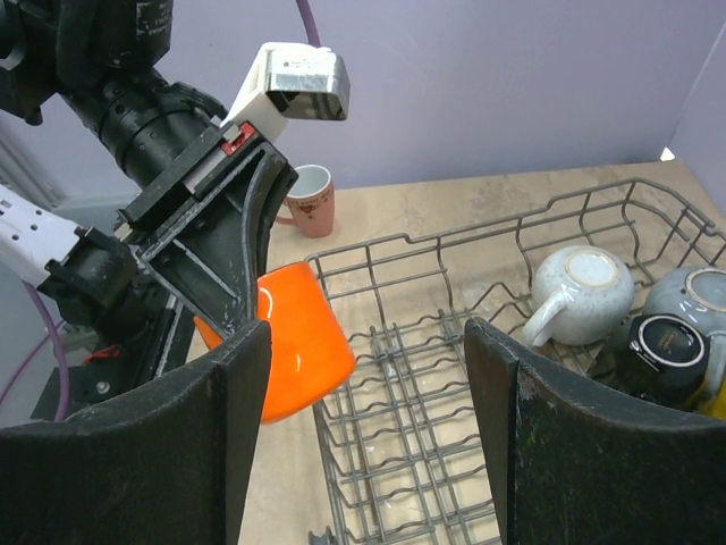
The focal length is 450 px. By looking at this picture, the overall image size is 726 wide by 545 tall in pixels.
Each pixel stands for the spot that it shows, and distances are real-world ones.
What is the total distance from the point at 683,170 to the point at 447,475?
56.9 cm

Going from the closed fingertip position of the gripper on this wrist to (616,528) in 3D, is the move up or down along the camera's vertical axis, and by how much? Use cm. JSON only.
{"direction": "down", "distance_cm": 2.0}

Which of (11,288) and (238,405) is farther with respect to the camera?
(11,288)

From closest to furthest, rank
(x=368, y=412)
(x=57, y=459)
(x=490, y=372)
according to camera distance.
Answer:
(x=57, y=459)
(x=490, y=372)
(x=368, y=412)

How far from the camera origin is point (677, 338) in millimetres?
354

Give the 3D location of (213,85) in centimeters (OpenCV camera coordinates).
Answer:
(-22.0, -27.0, 62.0)

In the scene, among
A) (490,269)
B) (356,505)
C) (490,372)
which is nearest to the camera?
(490,372)

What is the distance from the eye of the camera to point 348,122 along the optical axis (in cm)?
66.3

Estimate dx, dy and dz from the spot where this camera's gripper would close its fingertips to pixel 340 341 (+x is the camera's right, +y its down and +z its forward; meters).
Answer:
(-0.019, 0.027, 0.153)

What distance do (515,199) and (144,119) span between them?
526 millimetres

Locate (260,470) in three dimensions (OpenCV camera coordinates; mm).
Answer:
(-111, 193, 446)

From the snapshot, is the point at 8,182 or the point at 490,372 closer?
the point at 490,372

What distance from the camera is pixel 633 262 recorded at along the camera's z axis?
55.0 centimetres

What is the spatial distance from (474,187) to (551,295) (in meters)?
0.283

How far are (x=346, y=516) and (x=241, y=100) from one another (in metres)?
0.359

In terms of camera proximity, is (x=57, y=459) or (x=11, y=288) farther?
(x=11, y=288)

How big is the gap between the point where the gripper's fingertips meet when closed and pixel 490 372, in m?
0.047

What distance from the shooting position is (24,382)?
0.540 metres

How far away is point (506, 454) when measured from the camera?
0.104 metres

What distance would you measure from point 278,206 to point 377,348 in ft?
0.862

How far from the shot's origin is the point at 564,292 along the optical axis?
43.3 centimetres

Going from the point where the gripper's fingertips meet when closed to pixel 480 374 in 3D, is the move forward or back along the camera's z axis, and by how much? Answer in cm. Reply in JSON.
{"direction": "back", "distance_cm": 2.2}

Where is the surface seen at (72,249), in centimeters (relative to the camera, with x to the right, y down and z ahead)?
(-30.3, -3.0, 44.7)

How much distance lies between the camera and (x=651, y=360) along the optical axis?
346 millimetres

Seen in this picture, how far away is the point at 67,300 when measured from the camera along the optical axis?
0.455 m

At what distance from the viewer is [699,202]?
1.990 feet

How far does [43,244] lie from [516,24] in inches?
23.56
